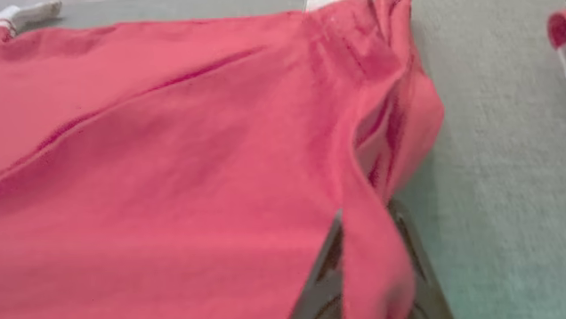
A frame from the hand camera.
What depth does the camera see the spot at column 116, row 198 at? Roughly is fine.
18 cm
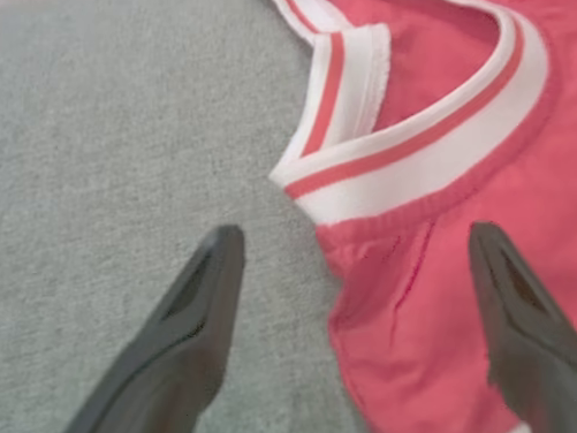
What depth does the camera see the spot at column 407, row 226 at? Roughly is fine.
12 cm
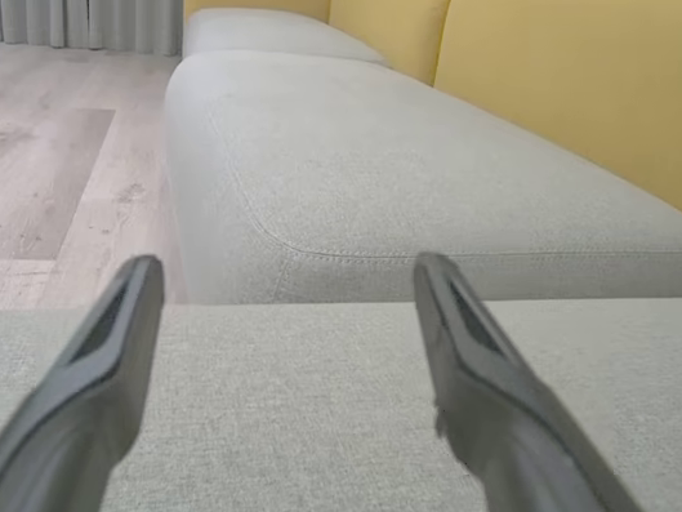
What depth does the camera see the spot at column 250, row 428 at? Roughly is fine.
27 cm
